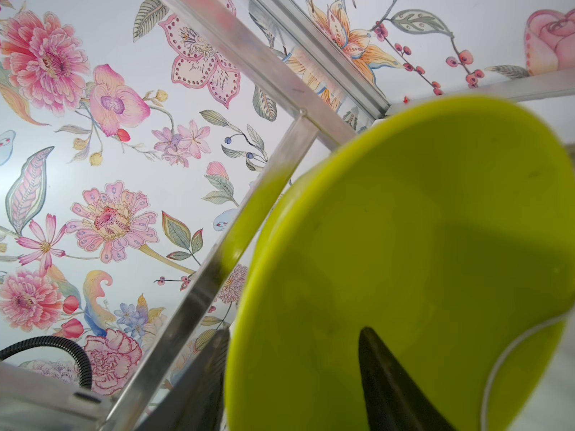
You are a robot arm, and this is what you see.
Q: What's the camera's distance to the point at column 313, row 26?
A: Estimated at 388 mm.
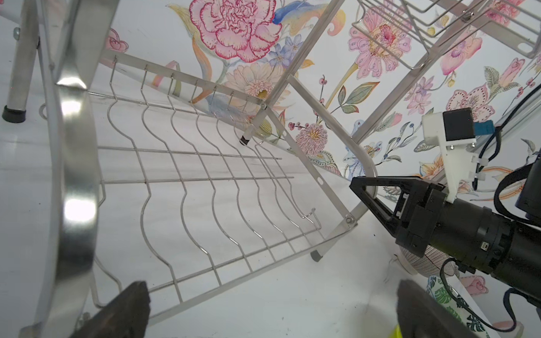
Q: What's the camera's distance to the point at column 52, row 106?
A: Estimated at 100 mm.
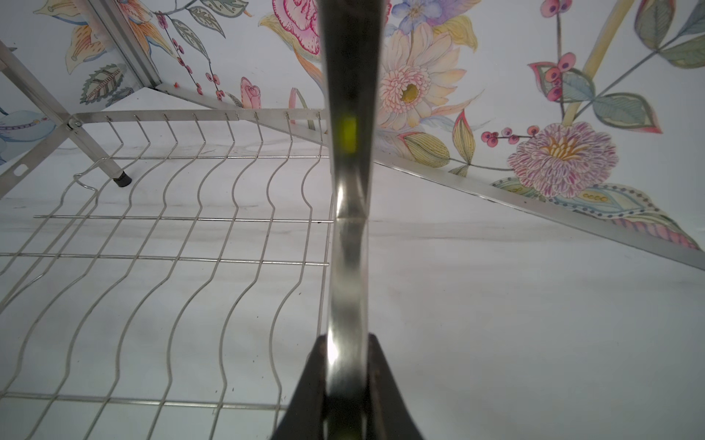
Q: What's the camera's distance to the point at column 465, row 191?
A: Estimated at 304 mm.
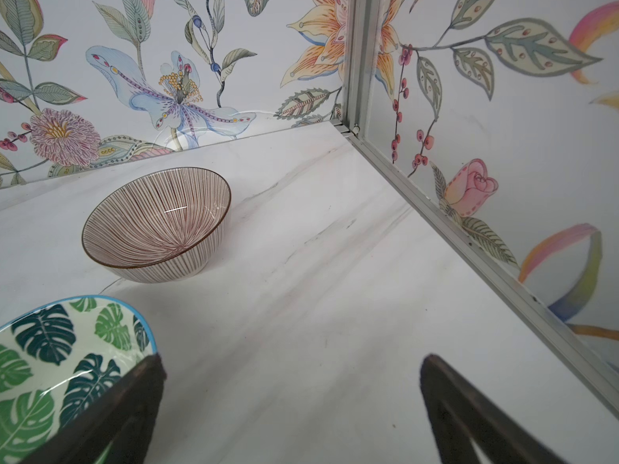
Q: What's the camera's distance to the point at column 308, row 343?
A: Estimated at 191 mm.
